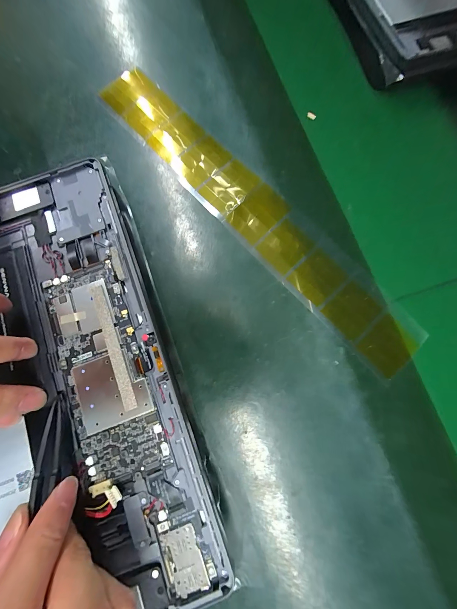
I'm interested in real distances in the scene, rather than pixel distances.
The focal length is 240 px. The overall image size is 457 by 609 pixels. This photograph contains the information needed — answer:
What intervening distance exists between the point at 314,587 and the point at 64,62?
439 millimetres

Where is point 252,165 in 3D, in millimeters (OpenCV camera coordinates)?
(20, -112, 193)

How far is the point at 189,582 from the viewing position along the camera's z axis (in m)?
0.116

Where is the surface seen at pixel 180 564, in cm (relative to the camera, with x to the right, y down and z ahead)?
(-2.4, 12.8, 11.8)

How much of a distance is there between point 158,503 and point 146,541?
1.7 cm

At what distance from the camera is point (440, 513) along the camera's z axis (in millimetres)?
137

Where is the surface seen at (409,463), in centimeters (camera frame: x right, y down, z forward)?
(10.8, 9.5, 14.4)

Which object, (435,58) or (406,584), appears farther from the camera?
(435,58)

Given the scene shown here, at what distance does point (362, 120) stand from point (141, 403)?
423 millimetres

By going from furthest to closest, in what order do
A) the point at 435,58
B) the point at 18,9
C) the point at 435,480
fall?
the point at 18,9, the point at 435,58, the point at 435,480

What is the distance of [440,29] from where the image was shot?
0.645ft

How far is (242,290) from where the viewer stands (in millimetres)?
172

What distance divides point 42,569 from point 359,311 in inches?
7.84

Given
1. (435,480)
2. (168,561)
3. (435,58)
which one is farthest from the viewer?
(435,58)

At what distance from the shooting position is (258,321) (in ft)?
0.547

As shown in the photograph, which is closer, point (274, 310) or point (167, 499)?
point (167, 499)

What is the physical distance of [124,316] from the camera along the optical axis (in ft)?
0.474

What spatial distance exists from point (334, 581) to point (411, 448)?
3.45 inches

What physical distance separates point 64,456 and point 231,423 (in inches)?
3.69

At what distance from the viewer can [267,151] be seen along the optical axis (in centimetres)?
19.5

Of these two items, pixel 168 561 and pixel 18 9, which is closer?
pixel 168 561

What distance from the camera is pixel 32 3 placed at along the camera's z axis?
0.785 ft

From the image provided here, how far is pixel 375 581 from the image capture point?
5.39 inches
